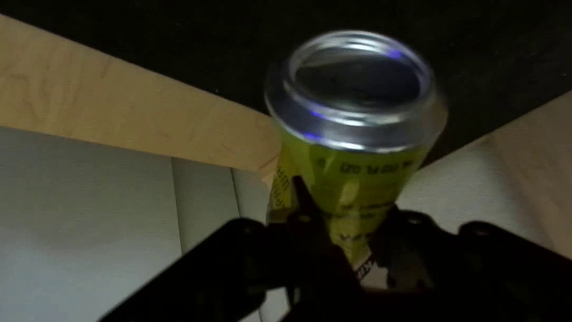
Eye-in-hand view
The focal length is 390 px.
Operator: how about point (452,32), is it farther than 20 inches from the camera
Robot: no
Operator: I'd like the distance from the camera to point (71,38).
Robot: around 10.3 inches
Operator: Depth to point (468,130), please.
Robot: around 21.6 inches
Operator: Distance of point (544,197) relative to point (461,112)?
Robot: around 7.1 inches
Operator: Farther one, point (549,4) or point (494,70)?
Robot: point (494,70)
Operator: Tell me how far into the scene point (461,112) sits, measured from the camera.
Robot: around 19.7 inches
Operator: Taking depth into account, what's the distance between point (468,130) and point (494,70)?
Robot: around 5.2 inches
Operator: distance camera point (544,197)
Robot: around 21.7 inches
